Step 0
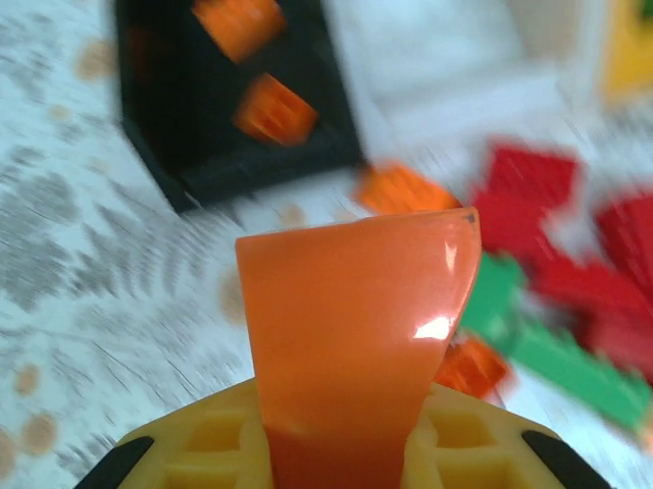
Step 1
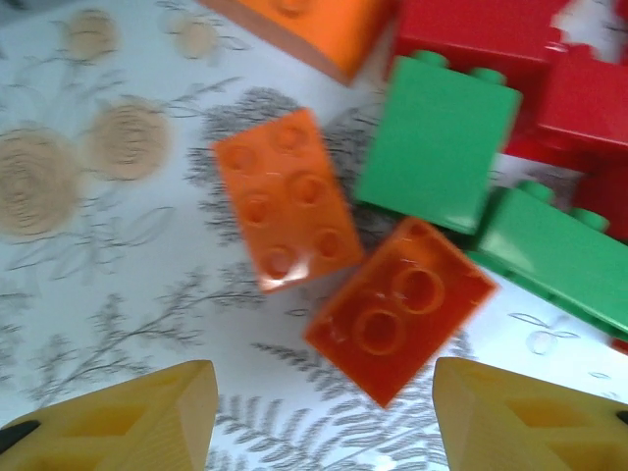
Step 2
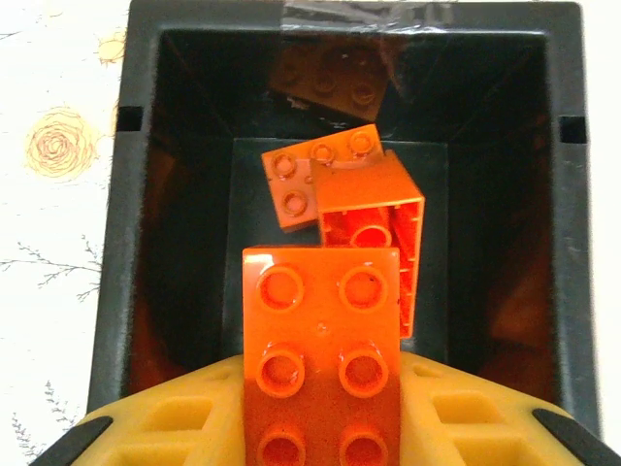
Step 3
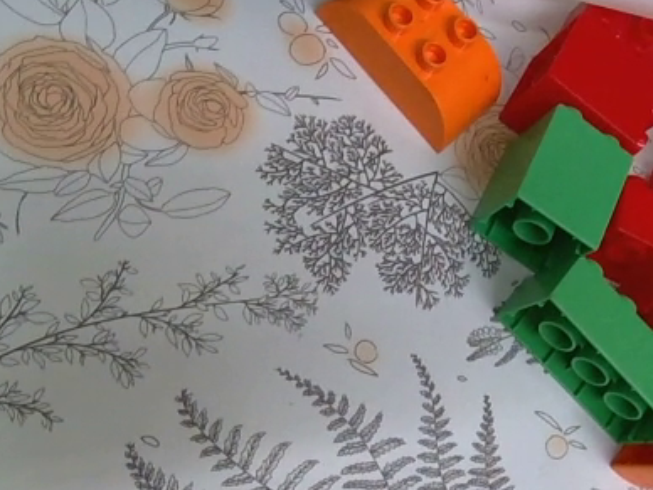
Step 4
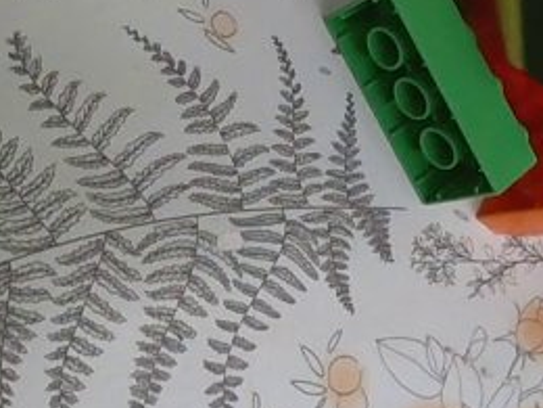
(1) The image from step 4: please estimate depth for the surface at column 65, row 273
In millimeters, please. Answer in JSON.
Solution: {"answer_mm": 194}
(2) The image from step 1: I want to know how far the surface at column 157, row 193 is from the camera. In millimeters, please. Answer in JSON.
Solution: {"answer_mm": 134}
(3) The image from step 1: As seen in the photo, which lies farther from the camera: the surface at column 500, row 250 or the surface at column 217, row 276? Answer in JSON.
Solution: {"answer": "surface at column 217, row 276"}
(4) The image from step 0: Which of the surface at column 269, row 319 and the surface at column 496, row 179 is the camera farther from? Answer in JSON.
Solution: {"answer": "surface at column 496, row 179"}
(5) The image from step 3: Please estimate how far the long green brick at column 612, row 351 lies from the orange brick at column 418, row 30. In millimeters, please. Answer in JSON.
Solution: {"answer_mm": 118}
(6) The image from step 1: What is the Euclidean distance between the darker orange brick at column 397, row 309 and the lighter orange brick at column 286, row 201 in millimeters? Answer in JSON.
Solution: {"answer_mm": 45}
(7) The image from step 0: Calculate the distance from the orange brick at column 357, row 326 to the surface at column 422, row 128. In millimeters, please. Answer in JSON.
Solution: {"answer_mm": 173}
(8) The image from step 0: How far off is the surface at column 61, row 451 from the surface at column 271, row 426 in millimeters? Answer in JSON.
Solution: {"answer_mm": 284}
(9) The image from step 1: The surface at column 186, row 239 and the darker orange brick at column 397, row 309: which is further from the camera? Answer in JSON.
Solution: {"answer": "surface at column 186, row 239"}
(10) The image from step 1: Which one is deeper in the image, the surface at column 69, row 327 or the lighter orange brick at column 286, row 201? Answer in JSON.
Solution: {"answer": "surface at column 69, row 327"}
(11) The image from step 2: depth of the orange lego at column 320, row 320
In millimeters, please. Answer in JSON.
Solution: {"answer_mm": 74}
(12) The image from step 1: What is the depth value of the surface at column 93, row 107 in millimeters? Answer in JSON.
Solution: {"answer_mm": 134}
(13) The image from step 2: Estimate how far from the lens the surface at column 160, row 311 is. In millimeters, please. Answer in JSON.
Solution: {"answer_mm": 106}
